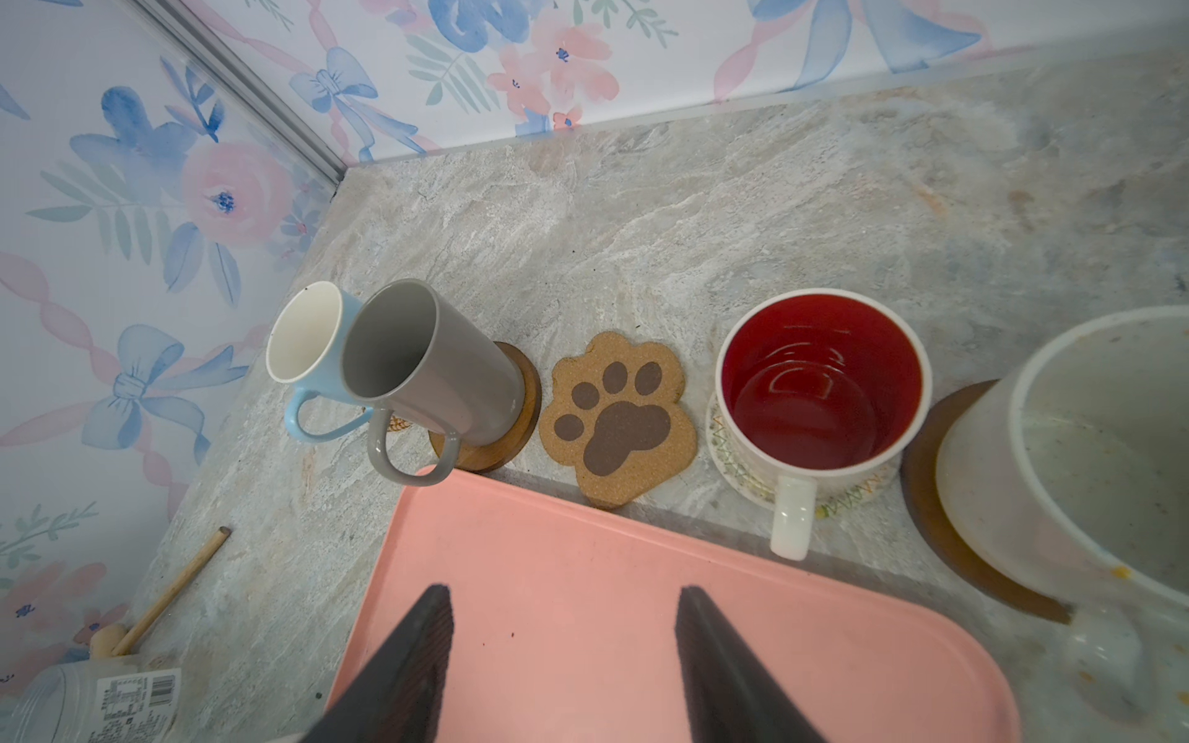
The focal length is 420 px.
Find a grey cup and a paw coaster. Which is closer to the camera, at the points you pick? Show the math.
Grey cup: at (431, 367), depth ≈ 24.6 cm
Paw coaster: at (618, 418), depth ≈ 30.7 cm
Compare the depths: 24.6 < 30.7
Answer: grey cup
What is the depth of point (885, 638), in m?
0.210
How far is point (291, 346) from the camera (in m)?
0.357
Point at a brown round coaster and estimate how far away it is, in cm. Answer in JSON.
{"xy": [514, 443], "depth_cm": 33.1}
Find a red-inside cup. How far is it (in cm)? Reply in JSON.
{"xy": [821, 386], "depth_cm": 25.1}
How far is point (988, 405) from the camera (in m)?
0.161
